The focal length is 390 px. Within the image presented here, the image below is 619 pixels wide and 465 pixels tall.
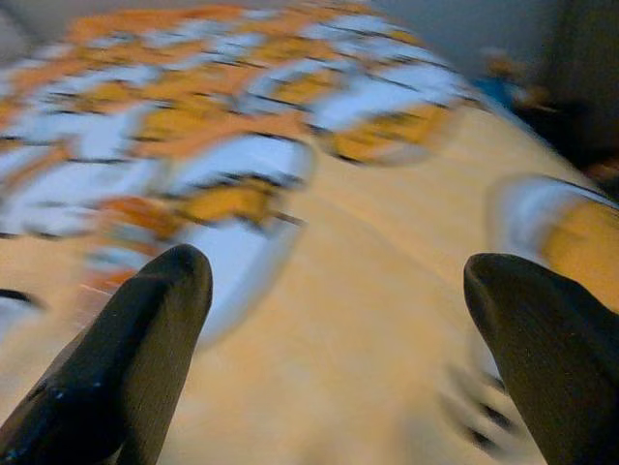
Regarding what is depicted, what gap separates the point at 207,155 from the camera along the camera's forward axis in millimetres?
388

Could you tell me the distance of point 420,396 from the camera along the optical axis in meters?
0.186

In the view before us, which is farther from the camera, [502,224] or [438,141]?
[438,141]

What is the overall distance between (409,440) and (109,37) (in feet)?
3.420

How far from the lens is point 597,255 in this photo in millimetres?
235

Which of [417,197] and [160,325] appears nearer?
[160,325]

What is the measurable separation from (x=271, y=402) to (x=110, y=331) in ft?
0.481

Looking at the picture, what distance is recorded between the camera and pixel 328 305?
22.9 cm

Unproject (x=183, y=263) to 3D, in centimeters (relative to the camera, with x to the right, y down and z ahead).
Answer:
(-2.9, 0.8, 9.0)

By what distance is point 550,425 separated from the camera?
0.073m

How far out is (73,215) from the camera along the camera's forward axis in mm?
337

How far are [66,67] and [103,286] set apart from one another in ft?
2.493

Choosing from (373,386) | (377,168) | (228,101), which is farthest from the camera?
(228,101)

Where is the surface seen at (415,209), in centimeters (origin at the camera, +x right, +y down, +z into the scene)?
(7.5, -1.3, 28.0)

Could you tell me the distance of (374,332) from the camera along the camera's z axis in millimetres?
212

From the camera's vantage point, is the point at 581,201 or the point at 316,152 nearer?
the point at 581,201

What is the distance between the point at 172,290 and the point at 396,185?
0.822 feet

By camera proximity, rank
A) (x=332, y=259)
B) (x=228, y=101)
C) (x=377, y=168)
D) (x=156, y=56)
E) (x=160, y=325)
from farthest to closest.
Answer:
(x=156, y=56) → (x=228, y=101) → (x=377, y=168) → (x=332, y=259) → (x=160, y=325)

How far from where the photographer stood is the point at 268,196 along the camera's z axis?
0.319 m

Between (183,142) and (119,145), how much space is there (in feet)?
0.273

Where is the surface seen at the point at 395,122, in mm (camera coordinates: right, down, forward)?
(83, -103, 384)

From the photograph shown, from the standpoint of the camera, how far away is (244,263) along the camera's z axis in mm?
263

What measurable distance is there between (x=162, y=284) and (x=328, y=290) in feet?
0.551
